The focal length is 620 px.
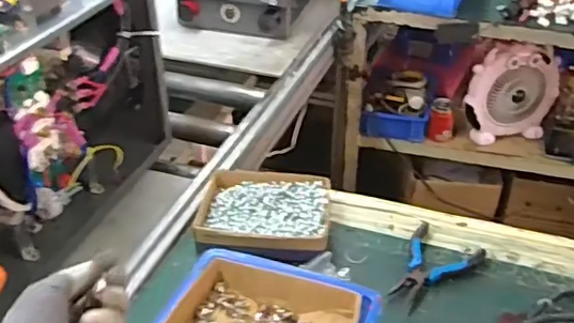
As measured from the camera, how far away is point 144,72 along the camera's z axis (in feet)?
3.301

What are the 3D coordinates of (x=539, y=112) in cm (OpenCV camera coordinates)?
(75.2, -14.5, 183.6)

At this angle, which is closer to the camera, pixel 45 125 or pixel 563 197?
pixel 45 125

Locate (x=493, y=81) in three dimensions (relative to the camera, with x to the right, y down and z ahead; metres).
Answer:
(0.583, -0.225, 1.742)

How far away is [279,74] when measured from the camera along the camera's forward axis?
1332mm

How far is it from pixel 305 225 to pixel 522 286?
0.289 metres

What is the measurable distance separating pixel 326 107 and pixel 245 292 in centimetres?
132.5

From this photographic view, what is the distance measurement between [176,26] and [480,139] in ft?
3.073

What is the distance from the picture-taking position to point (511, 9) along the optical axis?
1.597 metres

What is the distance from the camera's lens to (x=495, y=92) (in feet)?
5.937

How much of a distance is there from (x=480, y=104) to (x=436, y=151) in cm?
20.8

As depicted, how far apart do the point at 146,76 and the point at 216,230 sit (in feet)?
1.084

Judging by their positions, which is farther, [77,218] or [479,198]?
[479,198]

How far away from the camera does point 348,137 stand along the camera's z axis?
1.927m

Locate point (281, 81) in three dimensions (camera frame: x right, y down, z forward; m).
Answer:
(-0.011, -0.170, 1.315)

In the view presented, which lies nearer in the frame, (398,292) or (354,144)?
(398,292)

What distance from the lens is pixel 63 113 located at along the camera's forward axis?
2.739ft

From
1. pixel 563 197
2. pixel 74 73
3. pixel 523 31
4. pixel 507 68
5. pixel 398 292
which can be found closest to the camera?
pixel 398 292

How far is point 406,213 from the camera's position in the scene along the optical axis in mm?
901

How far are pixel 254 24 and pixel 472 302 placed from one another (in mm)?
895

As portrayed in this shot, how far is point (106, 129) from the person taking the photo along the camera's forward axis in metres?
0.967

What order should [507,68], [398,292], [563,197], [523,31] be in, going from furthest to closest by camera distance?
[563,197]
[507,68]
[523,31]
[398,292]

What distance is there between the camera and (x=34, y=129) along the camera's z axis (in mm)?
772
